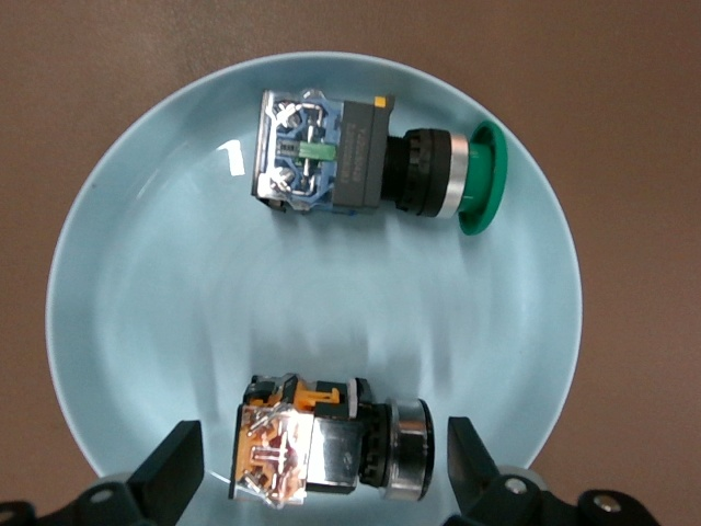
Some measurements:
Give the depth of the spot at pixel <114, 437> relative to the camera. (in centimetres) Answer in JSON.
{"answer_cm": 14.9}

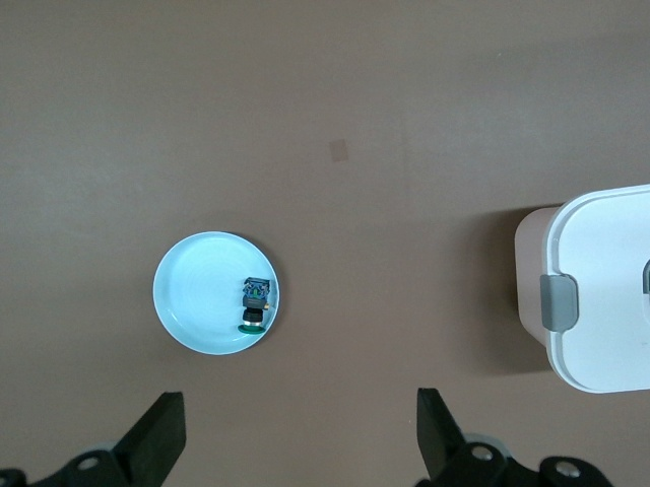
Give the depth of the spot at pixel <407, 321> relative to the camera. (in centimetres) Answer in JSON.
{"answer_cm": 60.0}

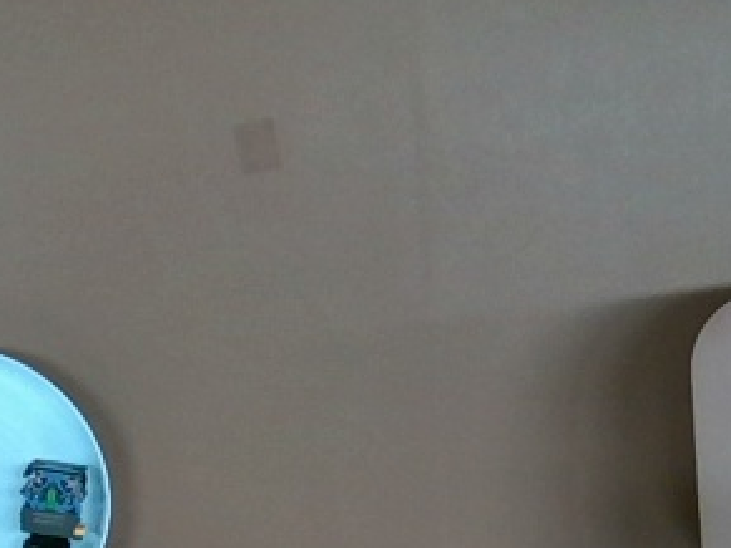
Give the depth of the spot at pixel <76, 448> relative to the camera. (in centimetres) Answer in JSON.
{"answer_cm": 56.0}

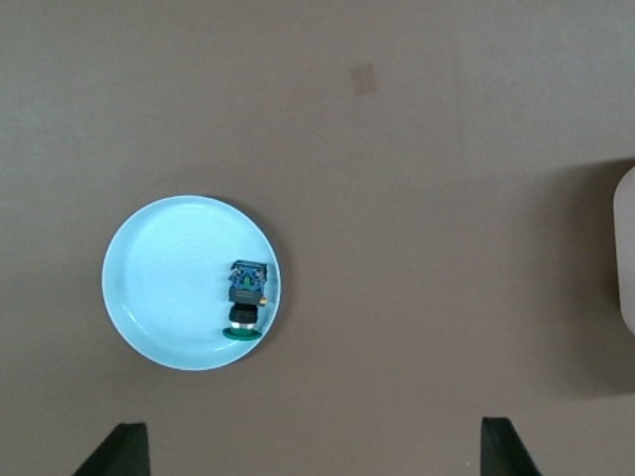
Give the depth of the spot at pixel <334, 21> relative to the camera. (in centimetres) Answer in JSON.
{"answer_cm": 56.2}

